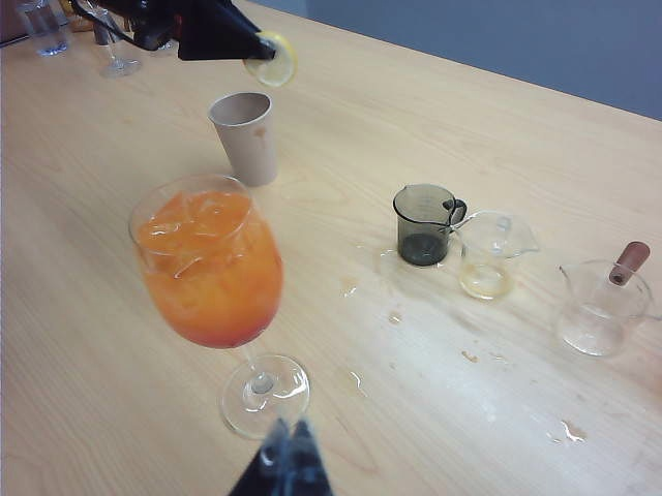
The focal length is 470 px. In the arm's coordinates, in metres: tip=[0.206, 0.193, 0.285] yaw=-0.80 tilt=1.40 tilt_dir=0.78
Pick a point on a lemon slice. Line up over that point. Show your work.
Lemon slice: pixel (276, 71)
Where the gripper would land: below the image
Offset right in the image ≈ -0.064 m
Offset up in the image ≈ 0.405 m
Image right, in the arm's axes = (cos(yaw), sin(yaw)) = (cos(-0.80), sin(-0.80)) = (0.697, -0.717)
Image up, in the arm's axes = (-sin(yaw), cos(yaw)) = (0.717, 0.697)
Move = offset right × image right + offset up × image up = -0.064 × (0.697, -0.717) + 0.405 × (0.717, 0.697) = (0.246, 0.328) m
Target = tip + move = (0.206, 0.193) + (0.246, 0.328) = (0.452, 0.521) m
Distance to move = √(0.246² + 0.328²) = 0.410 m
Lined up to begin with (within 0.02 m)? 0.410 ≥ 0.02, so no
